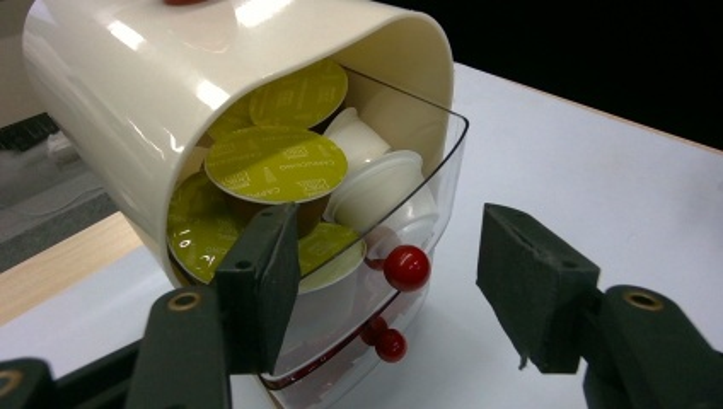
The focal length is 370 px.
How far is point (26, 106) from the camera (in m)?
1.214
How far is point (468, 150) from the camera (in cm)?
39.7
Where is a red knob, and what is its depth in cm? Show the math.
Pixel: (408, 268)
Opposite edges: (384, 268), (430, 268)
Size in the image = 430 - 384 = 46 px
Actual size ≈ 1.6 cm
Distance = focal length * actual size / size in the image = 370 * 1.6 / 46 = 12.9 cm
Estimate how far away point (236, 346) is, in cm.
7.2
